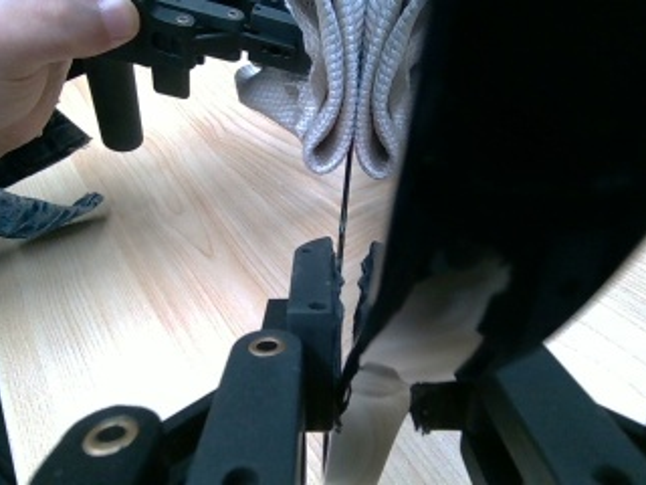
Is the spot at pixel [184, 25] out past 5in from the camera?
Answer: Yes.
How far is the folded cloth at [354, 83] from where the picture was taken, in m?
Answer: Approx. 0.173m.
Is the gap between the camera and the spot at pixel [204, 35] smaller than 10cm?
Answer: No.
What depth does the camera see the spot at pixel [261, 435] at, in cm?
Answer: Approx. 5.4cm.
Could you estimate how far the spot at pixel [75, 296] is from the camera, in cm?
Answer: Approx. 25.4cm.
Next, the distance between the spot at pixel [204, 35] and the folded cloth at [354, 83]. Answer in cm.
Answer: Approx. 6.6cm.
